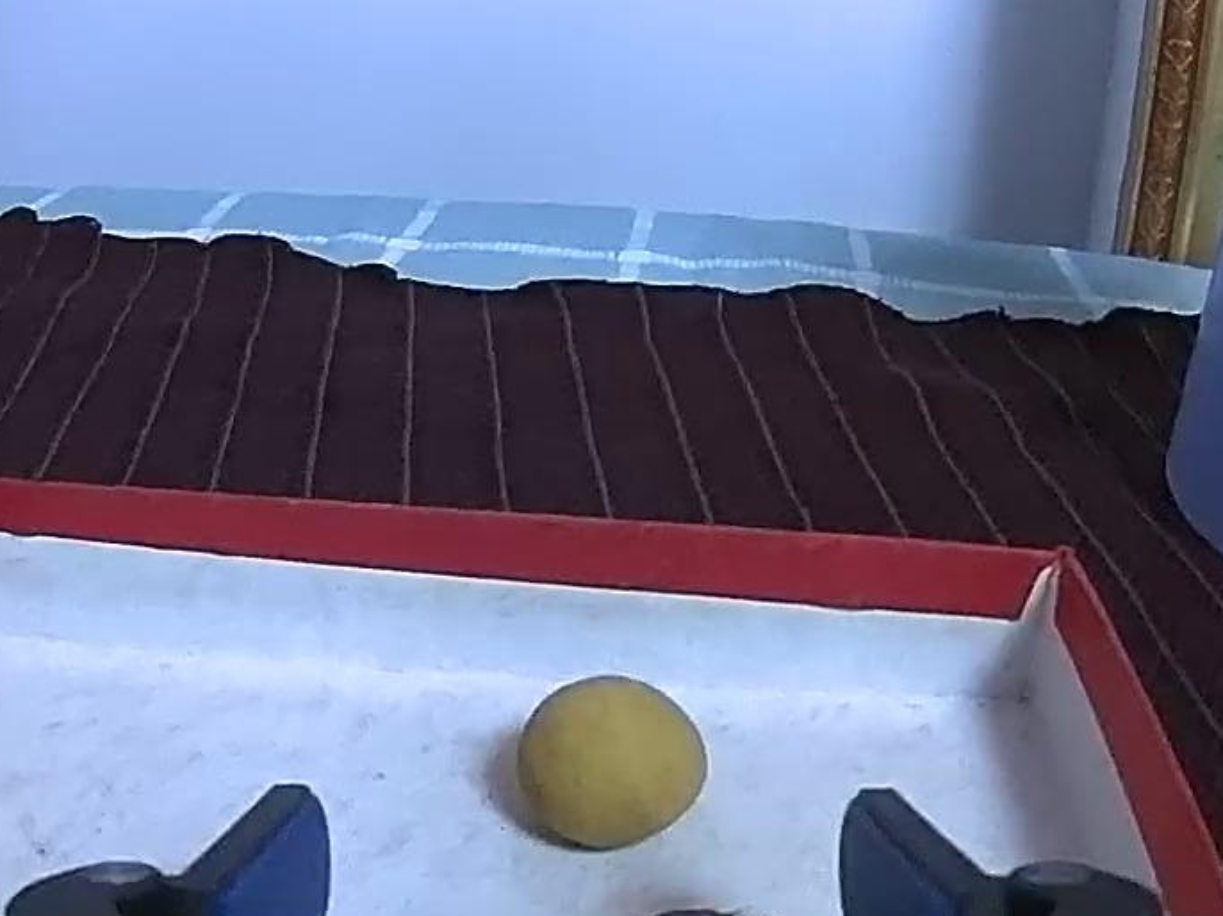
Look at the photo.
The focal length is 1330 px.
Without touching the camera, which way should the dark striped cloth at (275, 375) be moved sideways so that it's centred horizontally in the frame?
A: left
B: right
B
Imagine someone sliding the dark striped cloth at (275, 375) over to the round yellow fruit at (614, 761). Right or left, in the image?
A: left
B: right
B
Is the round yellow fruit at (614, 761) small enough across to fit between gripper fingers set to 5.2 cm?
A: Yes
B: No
A
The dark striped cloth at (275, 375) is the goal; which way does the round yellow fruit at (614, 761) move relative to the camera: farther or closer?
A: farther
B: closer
A
